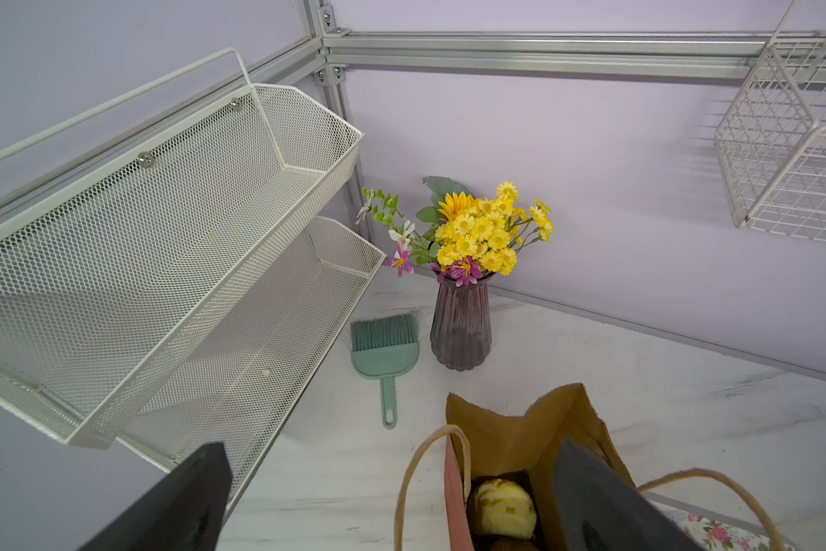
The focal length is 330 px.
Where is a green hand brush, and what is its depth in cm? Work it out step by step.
Location: (384, 355)
Edge pixels: (384, 318), (386, 428)
Apparent size = √((386 − 384)² + (428 − 318)²) = 110 px
Actual size ≈ 18.7 cm
Distance from the camera = focal length × actual size ÷ apparent size = 330 × 18.7 ÷ 110 = 56.1 cm
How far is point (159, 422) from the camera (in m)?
0.362
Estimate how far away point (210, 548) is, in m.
0.086
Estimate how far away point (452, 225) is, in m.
0.355
